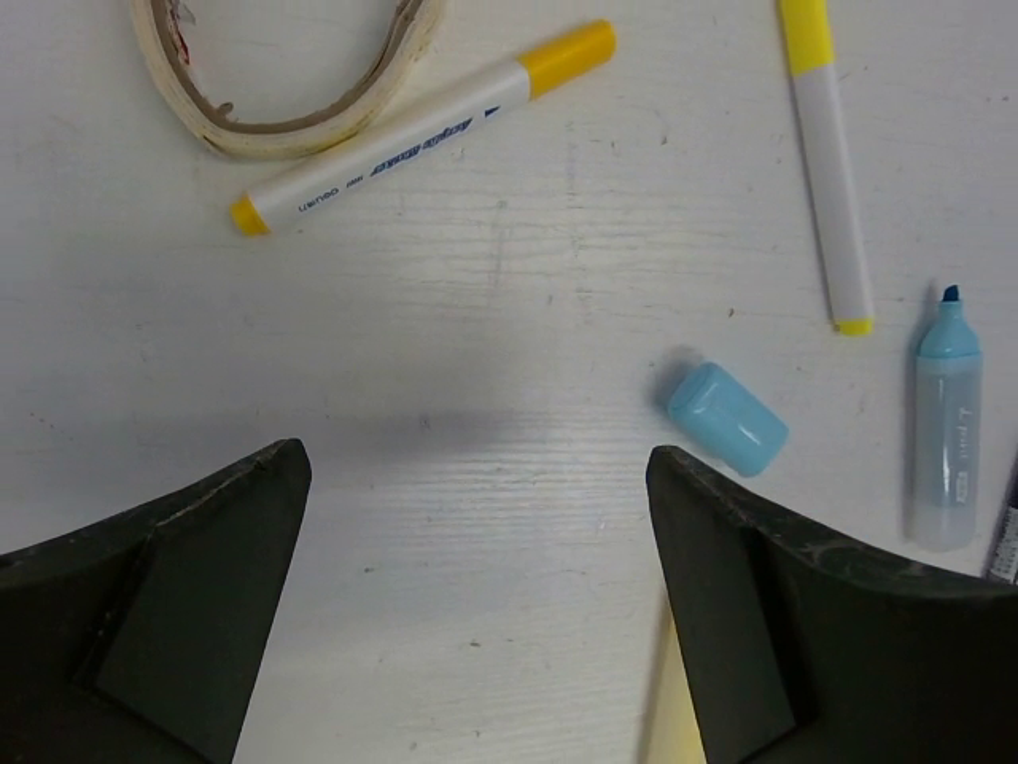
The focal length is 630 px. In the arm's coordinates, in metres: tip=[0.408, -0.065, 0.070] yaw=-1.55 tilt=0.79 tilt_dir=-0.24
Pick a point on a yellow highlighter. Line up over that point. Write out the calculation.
Yellow highlighter: pixel (277, 202)
Where the gripper would land: (439, 419)
Error right in the picture ≈ -0.046 m
Error up in the picture ≈ 0.064 m
Picture right, in the arm's axes = (cos(yaw), sin(yaw)) = (cos(-1.55), sin(-1.55)) = (0.021, -1.000)
Picture up, in the arm's axes = (-sin(yaw), cos(yaw)) = (1.000, 0.021)
Move = error right × picture right + error up × picture up = -0.046 × (0.021, -1.000) + 0.064 × (1.000, 0.021) = (0.063, 0.047) m
New position = tip + move = (0.408, -0.065) + (0.063, 0.047) = (0.471, -0.018) m
Length of the move = √(0.063² + 0.047²) = 0.079 m
Already lined up (within 0.02 m)? 0.079 ≥ 0.02, so no
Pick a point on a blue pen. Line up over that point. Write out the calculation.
Blue pen: pixel (948, 365)
Where the gripper would land: (439, 419)
Error right in the picture ≈ 0.187 m
Error up in the picture ≈ 0.015 m
Picture right, in the arm's axes = (cos(yaw), sin(yaw)) = (cos(-1.55), sin(-1.55)) = (0.021, -1.000)
Picture up, in the arm's axes = (-sin(yaw), cos(yaw)) = (1.000, 0.021)
Move = error right × picture right + error up × picture up = 0.187 × (0.021, -1.000) + 0.015 × (1.000, 0.021) = (0.019, -0.187) m
New position = tip + move = (0.408, -0.065) + (0.019, -0.187) = (0.427, -0.252) m
Length of the move = √(0.019² + (-0.187)²) = 0.188 m
Already lined up (within 0.02 m)? 0.188 ≥ 0.02, so no
